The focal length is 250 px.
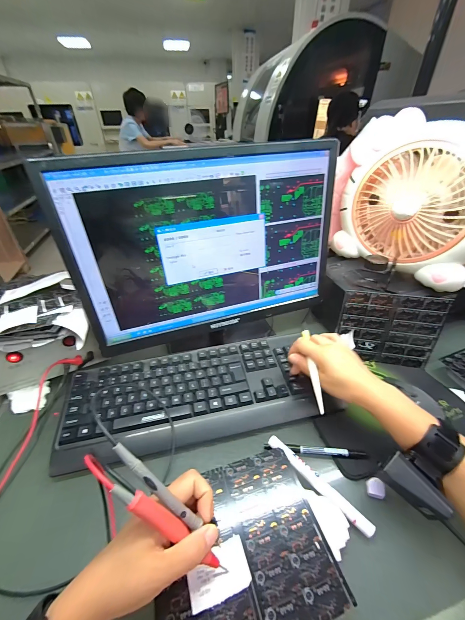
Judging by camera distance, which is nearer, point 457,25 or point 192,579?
point 192,579

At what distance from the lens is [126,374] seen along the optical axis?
0.434 m

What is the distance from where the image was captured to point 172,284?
423 millimetres

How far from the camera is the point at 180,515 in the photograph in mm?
228

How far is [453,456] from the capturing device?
0.276 metres

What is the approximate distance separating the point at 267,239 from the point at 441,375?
418mm

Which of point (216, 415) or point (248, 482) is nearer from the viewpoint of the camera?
point (248, 482)

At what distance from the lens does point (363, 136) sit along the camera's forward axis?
1.555ft

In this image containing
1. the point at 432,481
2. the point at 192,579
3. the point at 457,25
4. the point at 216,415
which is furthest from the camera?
the point at 457,25

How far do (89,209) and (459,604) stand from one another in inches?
40.49

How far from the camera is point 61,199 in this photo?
0.330 metres

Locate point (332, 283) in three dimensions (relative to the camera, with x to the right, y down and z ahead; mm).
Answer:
(205, -54, 523)

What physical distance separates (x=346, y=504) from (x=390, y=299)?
1.039ft

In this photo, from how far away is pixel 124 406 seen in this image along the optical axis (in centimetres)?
39.2

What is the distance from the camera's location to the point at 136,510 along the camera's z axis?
0.683 ft

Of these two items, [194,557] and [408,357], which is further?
[408,357]

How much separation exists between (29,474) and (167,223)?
1.334 ft

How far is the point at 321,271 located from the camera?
0.512 meters

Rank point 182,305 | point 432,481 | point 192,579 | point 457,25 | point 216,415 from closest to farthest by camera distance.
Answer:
point 192,579 → point 432,481 → point 216,415 → point 182,305 → point 457,25

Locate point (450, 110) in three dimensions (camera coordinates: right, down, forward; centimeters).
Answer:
(101.2, -92.7, 118.0)

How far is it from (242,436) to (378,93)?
9.347 feet

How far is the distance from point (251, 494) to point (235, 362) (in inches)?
7.79

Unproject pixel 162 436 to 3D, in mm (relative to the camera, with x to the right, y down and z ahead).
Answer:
(-100, 182, 365)
